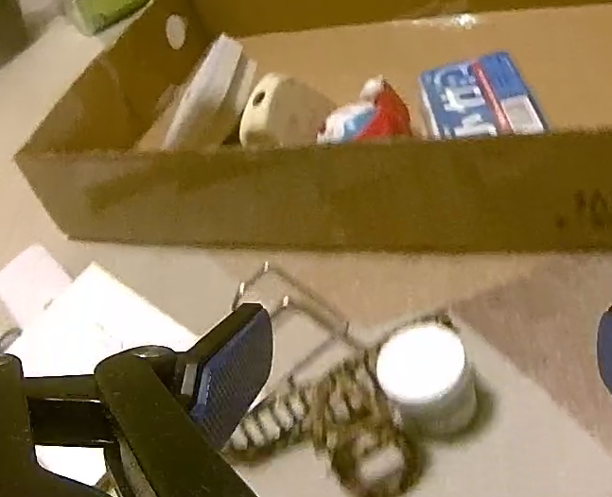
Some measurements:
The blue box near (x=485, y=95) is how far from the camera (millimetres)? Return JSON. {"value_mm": 325}
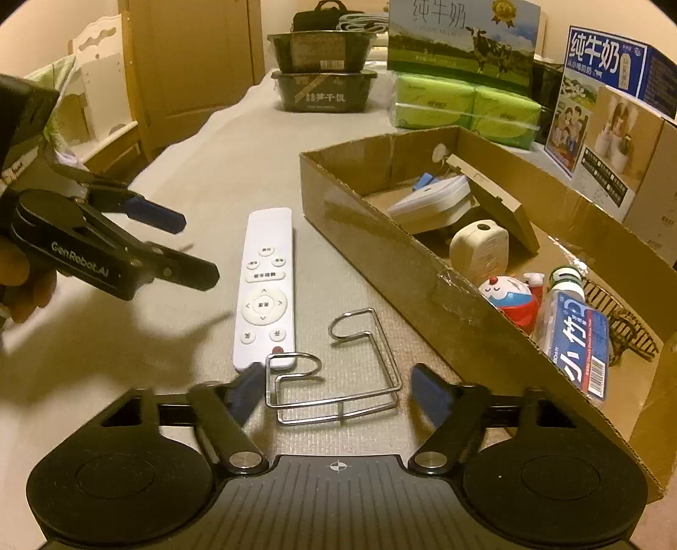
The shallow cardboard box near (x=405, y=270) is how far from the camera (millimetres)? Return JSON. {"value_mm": 180}
